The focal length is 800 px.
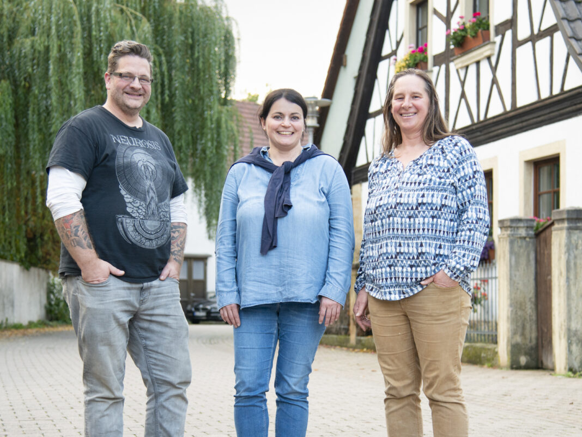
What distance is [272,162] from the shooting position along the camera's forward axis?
387 centimetres

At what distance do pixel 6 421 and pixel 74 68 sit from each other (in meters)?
7.97

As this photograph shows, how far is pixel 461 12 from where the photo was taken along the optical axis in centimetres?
1430

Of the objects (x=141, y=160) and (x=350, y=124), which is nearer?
(x=141, y=160)

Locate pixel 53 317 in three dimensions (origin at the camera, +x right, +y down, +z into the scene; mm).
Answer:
(-7745, 3237, 26052)

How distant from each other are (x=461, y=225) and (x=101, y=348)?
1714 mm

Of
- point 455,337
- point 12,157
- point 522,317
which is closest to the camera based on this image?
point 455,337

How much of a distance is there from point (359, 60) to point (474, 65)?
5296 mm

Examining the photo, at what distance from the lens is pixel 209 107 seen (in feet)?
48.6

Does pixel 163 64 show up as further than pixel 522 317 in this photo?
Yes

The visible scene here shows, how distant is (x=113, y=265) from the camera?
363cm

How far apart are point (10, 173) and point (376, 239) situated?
11177mm

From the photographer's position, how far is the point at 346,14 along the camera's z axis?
19.2 metres

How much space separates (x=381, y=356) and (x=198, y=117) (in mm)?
11629

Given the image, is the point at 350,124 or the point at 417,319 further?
the point at 350,124

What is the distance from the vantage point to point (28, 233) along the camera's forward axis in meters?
19.3

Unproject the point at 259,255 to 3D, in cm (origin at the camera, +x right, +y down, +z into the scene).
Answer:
(-14, 17, 370)

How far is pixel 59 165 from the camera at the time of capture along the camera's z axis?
3.51 meters

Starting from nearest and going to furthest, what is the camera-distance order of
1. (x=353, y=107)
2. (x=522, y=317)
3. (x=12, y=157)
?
(x=522, y=317) < (x=12, y=157) < (x=353, y=107)

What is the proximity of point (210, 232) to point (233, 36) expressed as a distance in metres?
3.87

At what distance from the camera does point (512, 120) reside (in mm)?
12972

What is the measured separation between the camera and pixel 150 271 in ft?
12.3

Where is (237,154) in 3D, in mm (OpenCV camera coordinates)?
(-1028, -1221, 15319)
